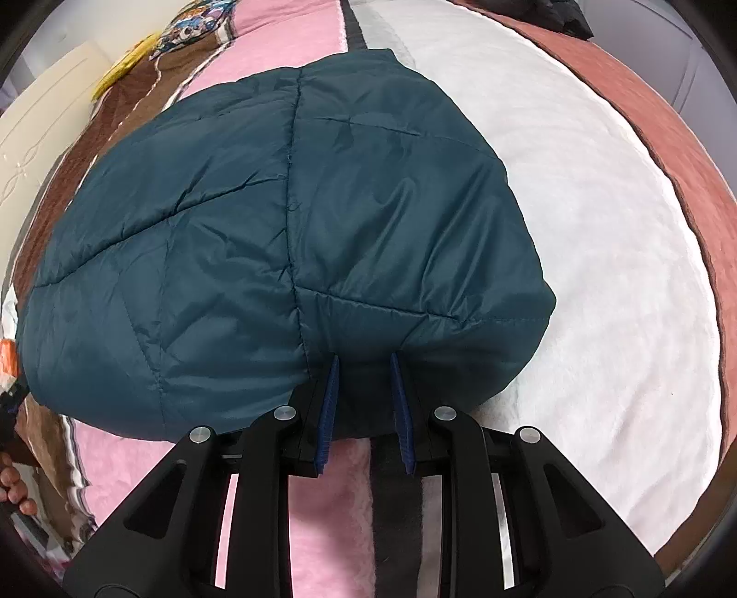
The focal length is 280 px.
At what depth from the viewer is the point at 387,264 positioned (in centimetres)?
10.9

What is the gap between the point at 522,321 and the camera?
0.107 meters

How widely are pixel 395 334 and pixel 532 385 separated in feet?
0.294

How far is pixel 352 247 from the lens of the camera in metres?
0.110

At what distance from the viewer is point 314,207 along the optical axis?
11.4 centimetres

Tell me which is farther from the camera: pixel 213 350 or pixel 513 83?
pixel 513 83

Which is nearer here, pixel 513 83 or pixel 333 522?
pixel 333 522

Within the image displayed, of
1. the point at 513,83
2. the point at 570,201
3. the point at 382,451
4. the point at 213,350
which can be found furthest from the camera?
the point at 513,83

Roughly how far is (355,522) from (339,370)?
0.311 feet

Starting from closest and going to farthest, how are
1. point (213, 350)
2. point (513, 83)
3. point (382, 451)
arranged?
point (213, 350) < point (382, 451) < point (513, 83)

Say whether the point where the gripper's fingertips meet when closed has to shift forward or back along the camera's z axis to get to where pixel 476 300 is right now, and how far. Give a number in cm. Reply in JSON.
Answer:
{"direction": "back", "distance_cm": 2.2}

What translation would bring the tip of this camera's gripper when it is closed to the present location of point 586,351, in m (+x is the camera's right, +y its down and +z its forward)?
(0.134, -0.004, 0.002)

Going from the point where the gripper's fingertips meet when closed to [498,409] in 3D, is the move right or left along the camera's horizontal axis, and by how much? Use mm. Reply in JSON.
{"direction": "right", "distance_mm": 68}

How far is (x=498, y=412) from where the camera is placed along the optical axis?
0.127 m

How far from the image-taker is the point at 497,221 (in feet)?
0.376

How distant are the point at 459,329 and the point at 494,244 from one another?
41 mm

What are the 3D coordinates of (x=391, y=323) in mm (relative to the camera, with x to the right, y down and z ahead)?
(10, 10, 108)

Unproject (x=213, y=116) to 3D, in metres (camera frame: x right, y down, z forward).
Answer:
(-0.100, -0.121, 0.141)

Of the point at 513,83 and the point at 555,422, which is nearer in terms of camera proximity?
the point at 555,422

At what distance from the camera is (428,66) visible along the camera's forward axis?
0.261 metres

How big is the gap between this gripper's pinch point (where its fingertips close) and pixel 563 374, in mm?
113

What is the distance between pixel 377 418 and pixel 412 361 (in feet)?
0.109

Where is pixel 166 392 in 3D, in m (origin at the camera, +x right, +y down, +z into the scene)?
(-0.092, 0.044, 0.103)

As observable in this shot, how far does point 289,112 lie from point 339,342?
132mm

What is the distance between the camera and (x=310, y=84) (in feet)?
0.520

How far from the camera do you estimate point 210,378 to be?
0.346ft

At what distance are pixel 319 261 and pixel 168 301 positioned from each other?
0.232ft
